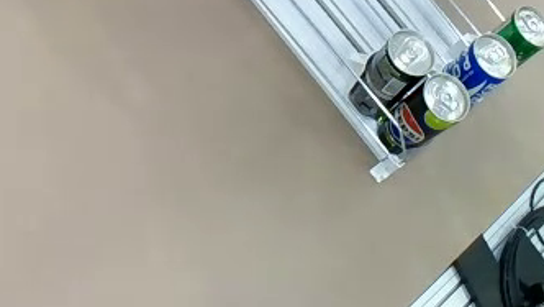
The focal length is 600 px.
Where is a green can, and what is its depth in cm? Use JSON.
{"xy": [530, 32], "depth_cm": 61.1}
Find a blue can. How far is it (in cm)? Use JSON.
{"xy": [485, 64], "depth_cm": 57.7}
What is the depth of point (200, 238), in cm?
57.3
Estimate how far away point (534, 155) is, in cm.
74.8
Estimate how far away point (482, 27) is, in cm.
78.2
